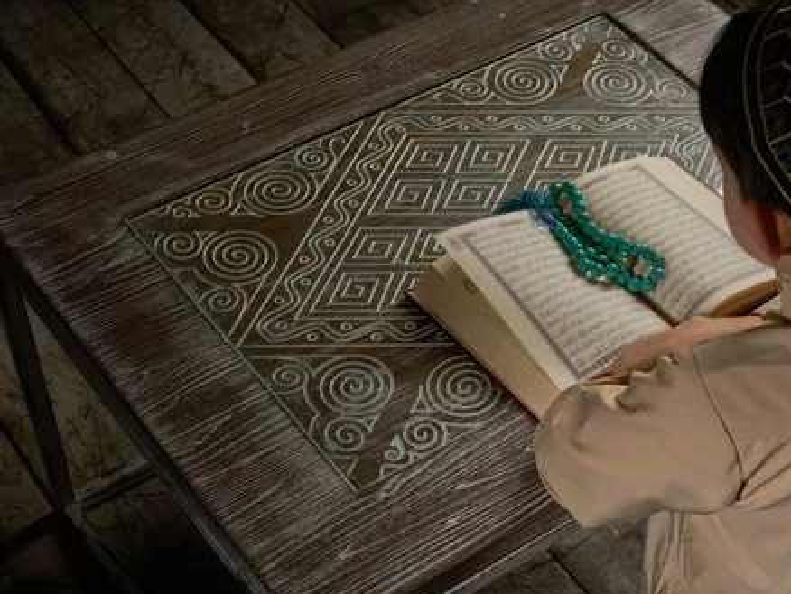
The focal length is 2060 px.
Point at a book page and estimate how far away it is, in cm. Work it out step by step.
Pixel: (549, 297)
Opposite edges: (455, 228), (620, 352)
Apparent span = √((620 - 455)² + (352 - 228)²) = 206 px
Physical span ≈ 19.5 cm
Distance from the camera = focal length × physical span / apparent span = 2060 × 19.5 / 206 = 195.0 cm
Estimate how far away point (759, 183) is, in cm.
150.8
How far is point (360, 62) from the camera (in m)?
2.248
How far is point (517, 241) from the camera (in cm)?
199.3
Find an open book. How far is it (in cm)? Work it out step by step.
Pixel: (569, 309)
Opposite edges: (443, 324), (728, 237)
Apparent span = √((728 - 443)² + (324 - 237)²) = 298 px
Physical span ≈ 28.3 cm
Distance from the camera = focal length × physical span / apparent span = 2060 × 28.3 / 298 = 195.6 cm
